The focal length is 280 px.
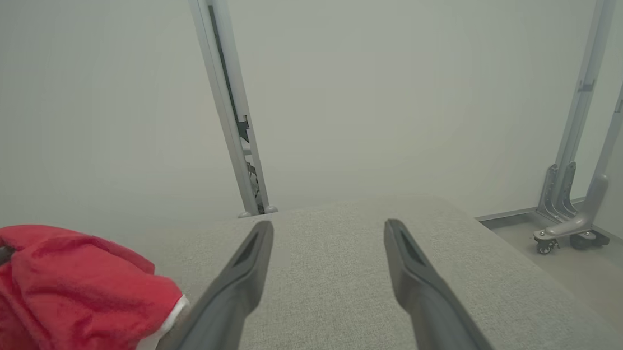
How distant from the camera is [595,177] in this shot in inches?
29.18

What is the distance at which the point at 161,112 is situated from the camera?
686 mm

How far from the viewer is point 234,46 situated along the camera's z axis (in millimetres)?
672

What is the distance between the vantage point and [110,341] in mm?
191

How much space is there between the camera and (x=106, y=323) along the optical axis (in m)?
0.191

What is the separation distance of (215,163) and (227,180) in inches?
2.10

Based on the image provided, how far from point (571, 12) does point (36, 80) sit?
51.99 inches

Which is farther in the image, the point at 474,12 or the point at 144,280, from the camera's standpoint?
the point at 474,12

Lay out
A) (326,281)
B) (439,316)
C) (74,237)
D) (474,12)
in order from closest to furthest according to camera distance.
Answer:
(439,316)
(74,237)
(326,281)
(474,12)

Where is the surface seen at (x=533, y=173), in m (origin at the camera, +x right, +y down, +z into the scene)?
(0.743, -0.008, 0.882)

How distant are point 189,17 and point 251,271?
0.707 meters

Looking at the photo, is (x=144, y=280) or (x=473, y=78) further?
(x=473, y=78)

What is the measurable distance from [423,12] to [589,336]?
0.720 meters

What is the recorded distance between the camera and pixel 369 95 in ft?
2.434

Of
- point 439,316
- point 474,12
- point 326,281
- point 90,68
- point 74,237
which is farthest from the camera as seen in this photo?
point 474,12

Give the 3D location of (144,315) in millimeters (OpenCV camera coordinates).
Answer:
(-126, 106, 201)

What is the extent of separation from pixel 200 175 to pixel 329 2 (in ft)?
1.712

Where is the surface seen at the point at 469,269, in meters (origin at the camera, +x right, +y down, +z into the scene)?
(0.184, 0.110, 0.301)

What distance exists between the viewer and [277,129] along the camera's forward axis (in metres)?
0.745

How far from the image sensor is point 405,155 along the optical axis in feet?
2.655

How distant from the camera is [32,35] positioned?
1.962ft

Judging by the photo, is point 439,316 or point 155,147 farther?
point 155,147

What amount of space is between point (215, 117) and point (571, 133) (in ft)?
3.504
